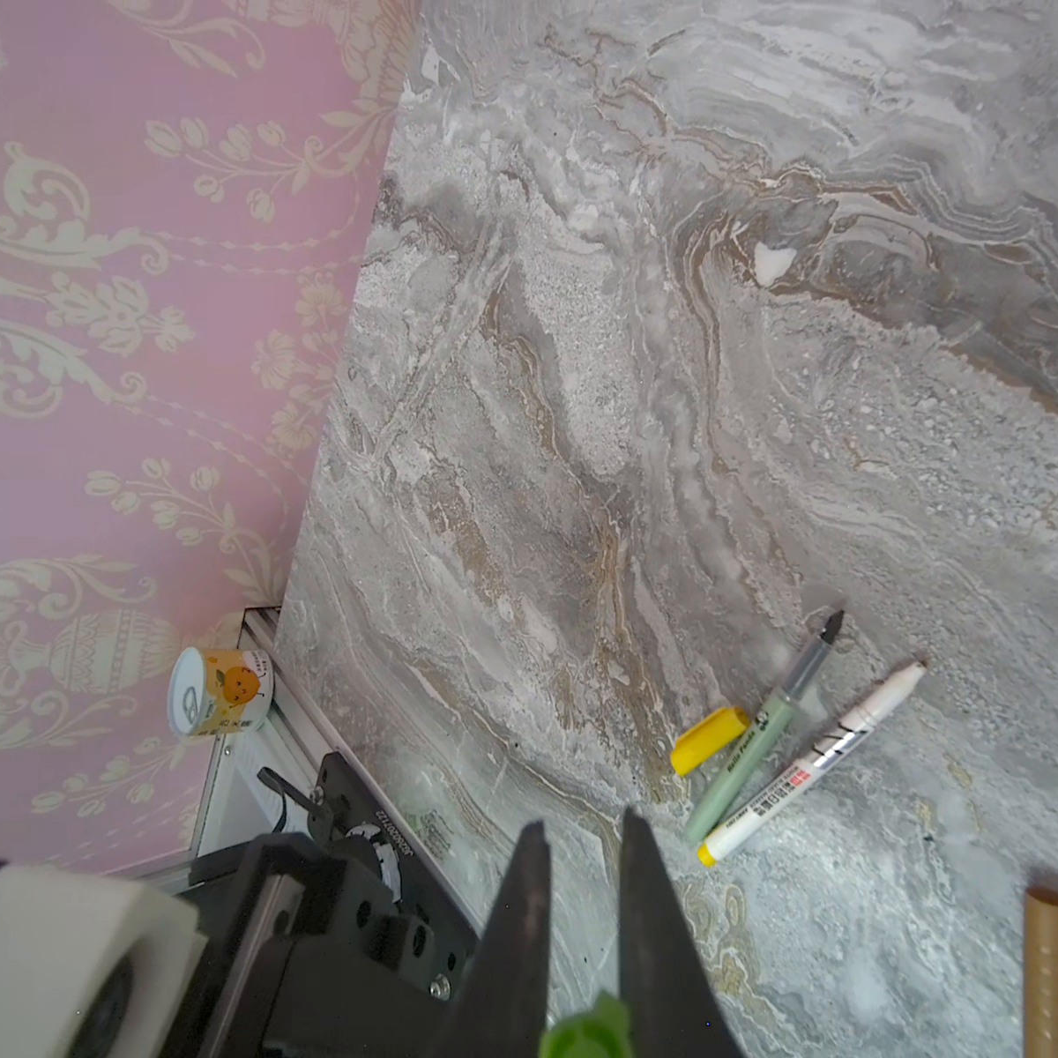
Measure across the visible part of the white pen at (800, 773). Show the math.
Actual size ≈ 12.7 cm
Edge pixels: (701, 861), (925, 664)
Size in the image = √((925 - 701)² + (861 - 664)²) = 298 px
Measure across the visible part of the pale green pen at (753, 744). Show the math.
Actual size ≈ 12.0 cm
Edge pixels: (687, 840), (842, 619)
Size in the image = √((842 - 687)² + (840 - 619)²) = 270 px
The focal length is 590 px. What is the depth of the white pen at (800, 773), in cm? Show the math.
Distance from the camera = focal length × actual size / size in the image = 590 × 12.7 / 298 = 25.1 cm
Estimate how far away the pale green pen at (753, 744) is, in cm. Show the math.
Distance from the camera = focal length × actual size / size in the image = 590 × 12.0 / 270 = 26.2 cm
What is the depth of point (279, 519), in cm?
61.4
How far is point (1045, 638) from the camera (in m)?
0.205
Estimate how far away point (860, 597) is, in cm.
24.4
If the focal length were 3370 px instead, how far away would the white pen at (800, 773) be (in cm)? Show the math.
Distance from the camera = focal length × actual size / size in the image = 3370 × 12.7 / 298 = 143.6 cm
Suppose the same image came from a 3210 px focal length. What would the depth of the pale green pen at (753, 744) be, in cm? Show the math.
Distance from the camera = focal length × actual size / size in the image = 3210 × 12.0 / 270 = 142.7 cm
